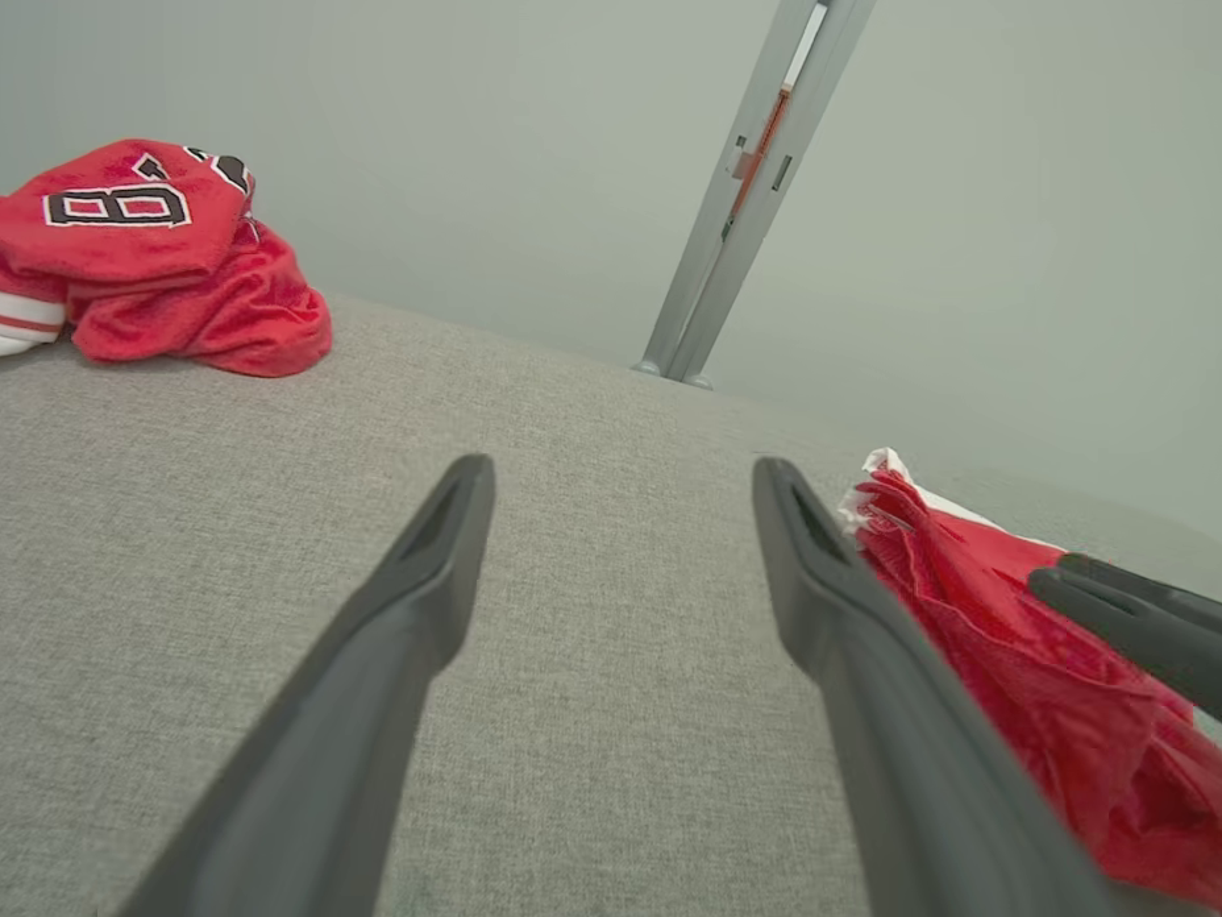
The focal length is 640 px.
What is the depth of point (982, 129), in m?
0.63
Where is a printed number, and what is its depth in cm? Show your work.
Position in the image: (149, 204)
Opposite edges: (45, 204), (186, 204)
Apparent size = 186 - 45 = 141 px
True size ≈ 6.4 cm
Distance = focal length × true size / apparent size = 640 × 6.4 / 141 = 29.0 cm
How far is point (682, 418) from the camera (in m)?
0.40
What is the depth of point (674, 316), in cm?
73.5
